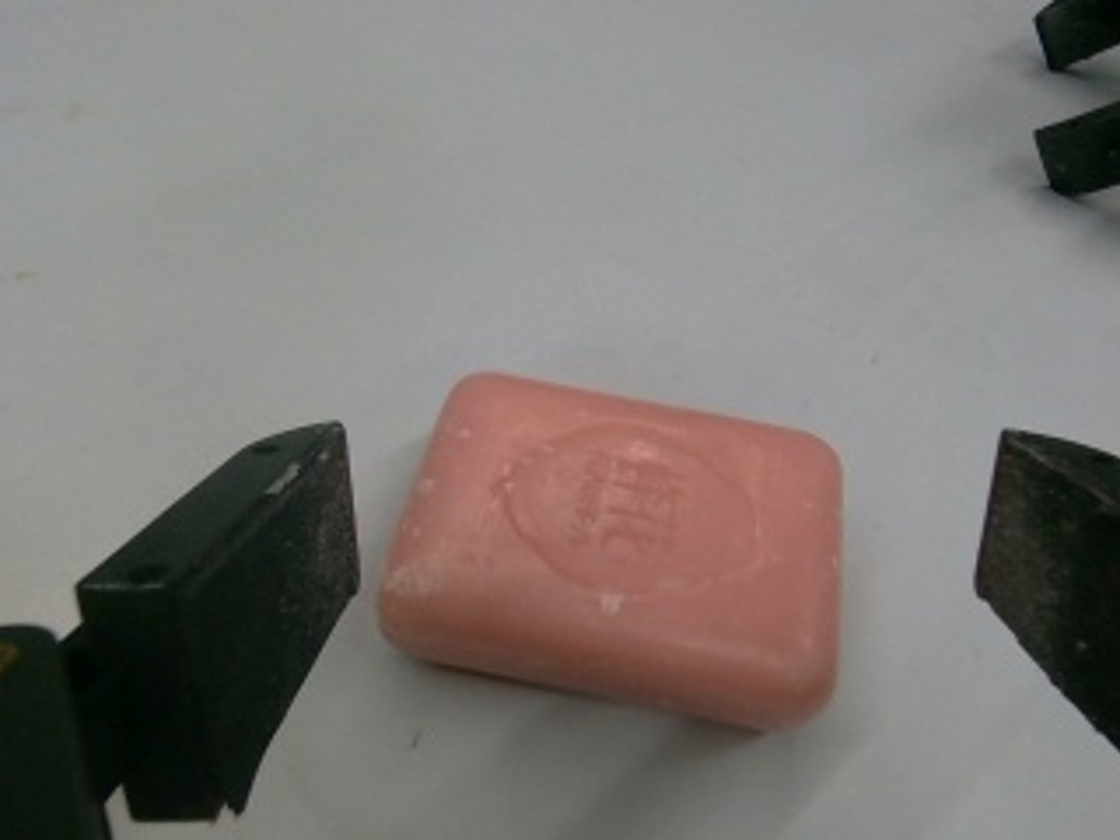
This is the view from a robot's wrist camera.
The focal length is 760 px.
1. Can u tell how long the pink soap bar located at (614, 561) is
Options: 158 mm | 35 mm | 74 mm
74 mm
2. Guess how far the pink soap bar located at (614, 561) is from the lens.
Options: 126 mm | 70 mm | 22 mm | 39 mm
126 mm
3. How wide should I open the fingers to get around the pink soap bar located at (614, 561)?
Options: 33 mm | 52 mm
52 mm
